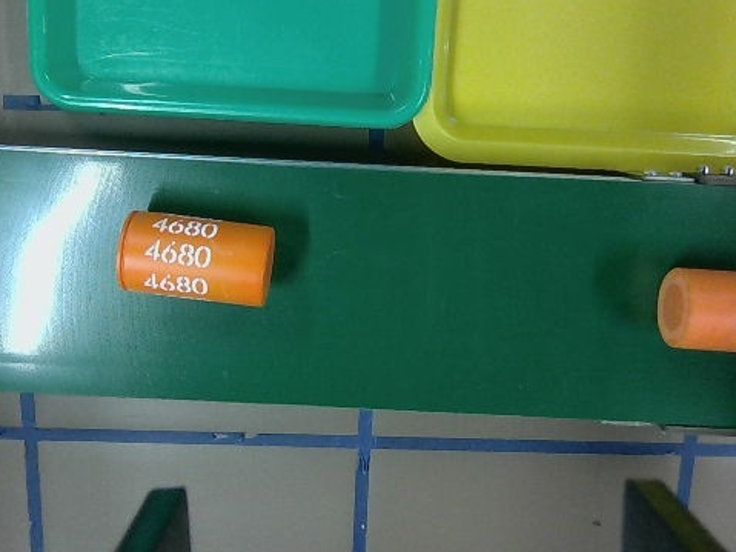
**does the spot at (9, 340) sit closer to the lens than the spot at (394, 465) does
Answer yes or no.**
yes

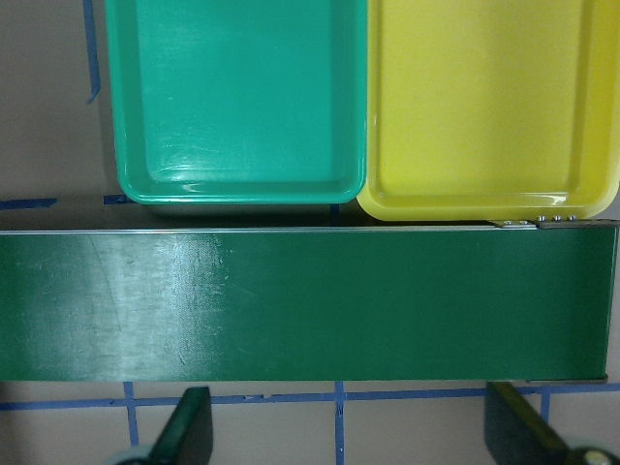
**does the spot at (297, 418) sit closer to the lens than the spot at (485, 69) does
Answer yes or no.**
no

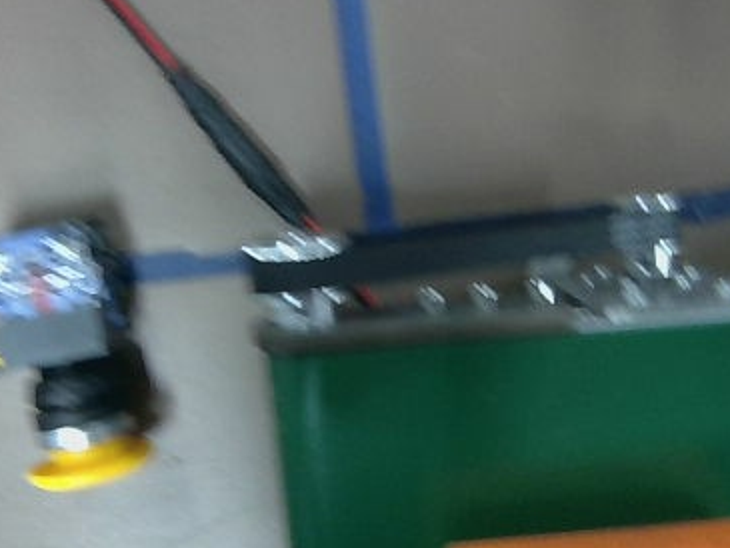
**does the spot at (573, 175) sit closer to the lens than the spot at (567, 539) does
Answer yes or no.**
no

